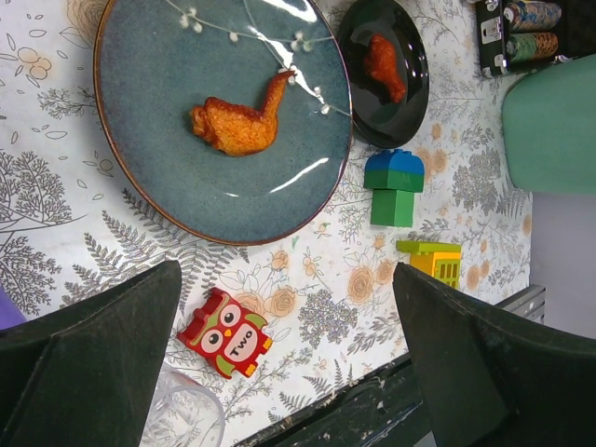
(1) I'd like the distance from the camera to pixel (385, 359). Give it in cm.
Solution: 43.9
(2) What's the distance between pixel (280, 256) and pixel (45, 416)? Give it in cm.
Solution: 26.4
(3) Between pixel (280, 256) and pixel (45, 416), which is at greater depth?
Solution: pixel (280, 256)
(4) distance camera pixel (448, 342)
Give it in cm.
Solution: 9.8
(5) I need to know which is nearer the camera, pixel (470, 190) or pixel (250, 261).
Solution: pixel (250, 261)
